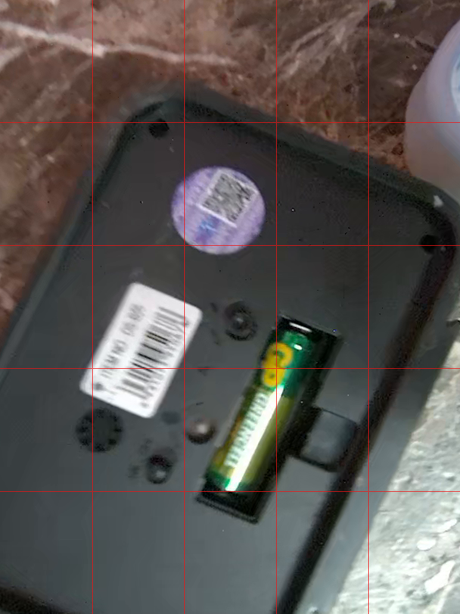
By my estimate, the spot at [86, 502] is 137 mm from the camera.
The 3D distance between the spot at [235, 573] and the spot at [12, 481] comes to 60 mm.
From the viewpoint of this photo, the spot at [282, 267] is 138 mm away.
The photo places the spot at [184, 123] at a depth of 139 mm.
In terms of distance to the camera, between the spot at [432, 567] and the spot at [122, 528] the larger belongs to the spot at [432, 567].
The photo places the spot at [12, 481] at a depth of 138 mm.
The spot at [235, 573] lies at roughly 136 mm from the camera.
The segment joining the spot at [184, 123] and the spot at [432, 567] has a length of 162 mm.
